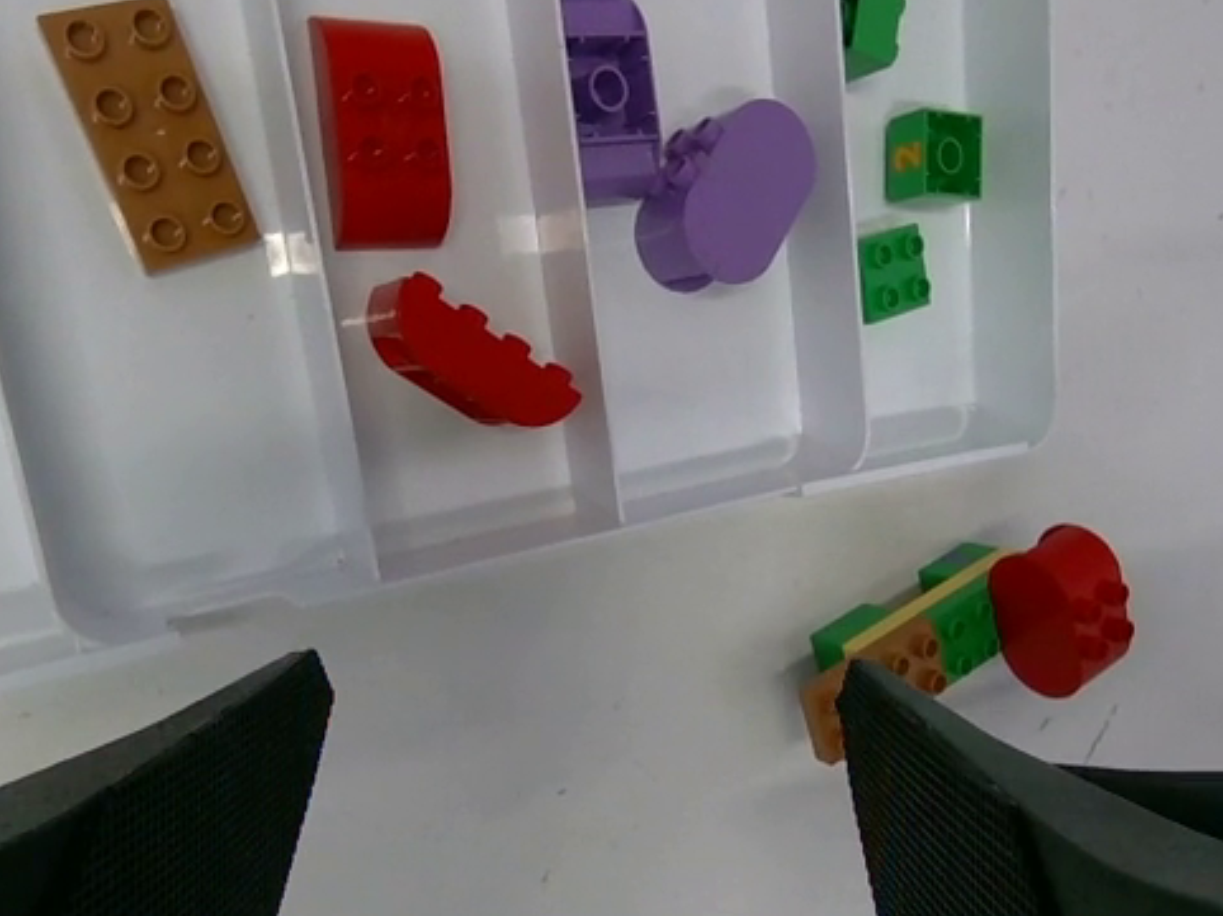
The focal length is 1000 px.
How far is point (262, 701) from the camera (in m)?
0.12
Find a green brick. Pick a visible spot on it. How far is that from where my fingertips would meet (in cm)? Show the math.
Where the fingertips would meet: at (578, 672), depth ≈ 14.9 cm
Green brick: at (935, 148), depth ≈ 37.1 cm
Ahead = object depth - fingertip depth = 37.1 - 14.9 = 22.2 cm
Right of the fingertips ≈ 12.5 cm
Down from the fingertips ≈ -17.0 cm
Total distance = √(ahead² + right² + down²) = √(22.2² + 12.5² + (-17.0)²) = 30.6 cm
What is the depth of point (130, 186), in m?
0.25
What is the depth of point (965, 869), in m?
0.10
